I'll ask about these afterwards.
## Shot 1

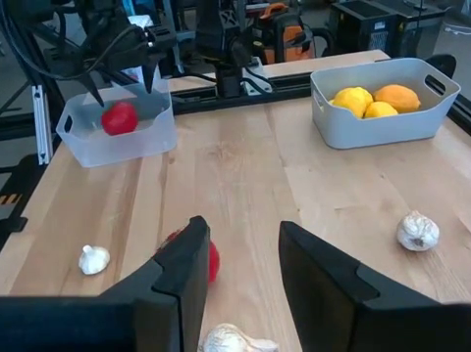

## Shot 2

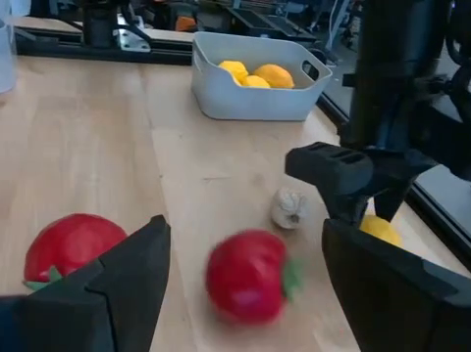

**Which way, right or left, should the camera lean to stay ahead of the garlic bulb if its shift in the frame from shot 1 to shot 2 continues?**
left

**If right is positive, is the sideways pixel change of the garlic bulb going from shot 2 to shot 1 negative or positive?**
positive

